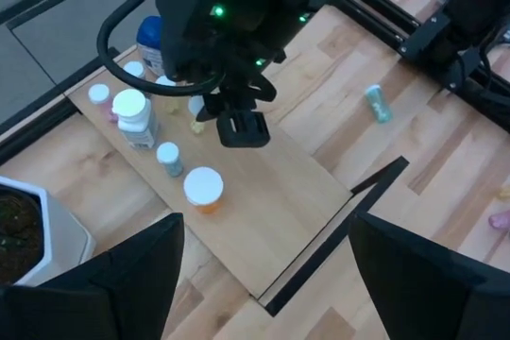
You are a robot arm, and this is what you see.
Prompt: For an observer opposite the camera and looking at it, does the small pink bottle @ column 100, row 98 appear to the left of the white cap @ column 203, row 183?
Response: No.

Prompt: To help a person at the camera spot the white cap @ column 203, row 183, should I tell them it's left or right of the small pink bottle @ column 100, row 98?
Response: Right.

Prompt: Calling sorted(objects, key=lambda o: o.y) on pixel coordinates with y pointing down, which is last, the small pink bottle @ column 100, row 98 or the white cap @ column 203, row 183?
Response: The white cap.

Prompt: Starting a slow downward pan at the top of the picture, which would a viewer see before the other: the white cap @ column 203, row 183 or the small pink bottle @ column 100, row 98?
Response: The small pink bottle.

